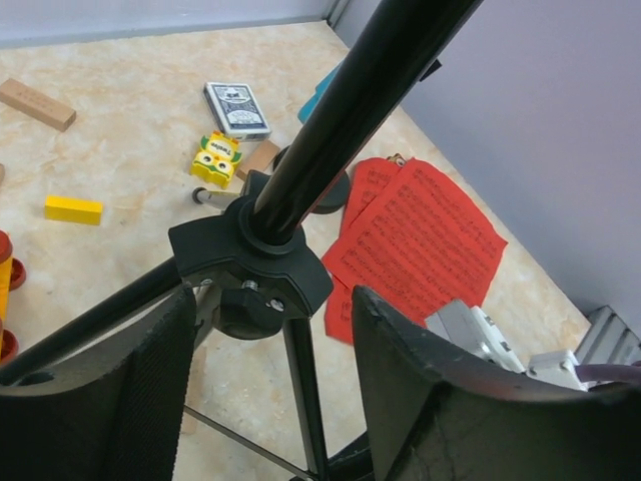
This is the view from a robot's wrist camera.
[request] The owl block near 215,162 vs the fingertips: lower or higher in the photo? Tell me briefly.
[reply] The owl block near 215,162 is higher in the photo.
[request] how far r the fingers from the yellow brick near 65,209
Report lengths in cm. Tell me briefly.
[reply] Looks like 32.6 cm.
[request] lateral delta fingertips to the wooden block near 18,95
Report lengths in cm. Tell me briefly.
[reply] Estimate: 27.3 cm to the left.
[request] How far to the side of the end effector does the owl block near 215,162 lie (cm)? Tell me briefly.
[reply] 7.0 cm to the left or so.
